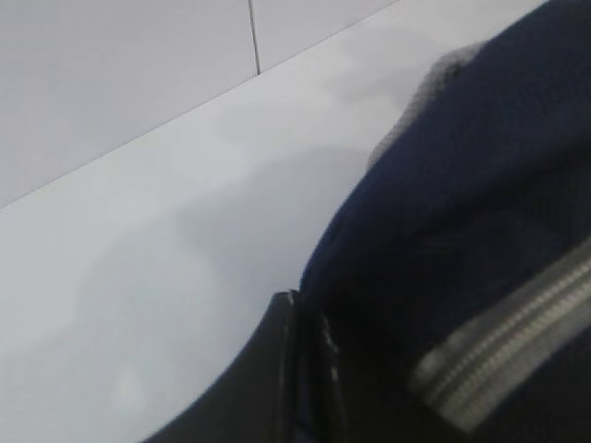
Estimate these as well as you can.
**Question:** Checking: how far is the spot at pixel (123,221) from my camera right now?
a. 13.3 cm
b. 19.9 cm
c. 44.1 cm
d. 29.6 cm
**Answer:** d

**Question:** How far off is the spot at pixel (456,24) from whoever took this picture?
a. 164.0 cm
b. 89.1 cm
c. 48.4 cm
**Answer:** c

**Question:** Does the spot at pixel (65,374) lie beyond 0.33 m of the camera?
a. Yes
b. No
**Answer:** b

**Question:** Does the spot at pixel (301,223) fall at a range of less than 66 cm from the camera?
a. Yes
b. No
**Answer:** a

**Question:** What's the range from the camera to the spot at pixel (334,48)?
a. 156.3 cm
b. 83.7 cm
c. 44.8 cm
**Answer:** c

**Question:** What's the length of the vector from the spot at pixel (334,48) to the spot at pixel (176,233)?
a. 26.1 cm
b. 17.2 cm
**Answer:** a

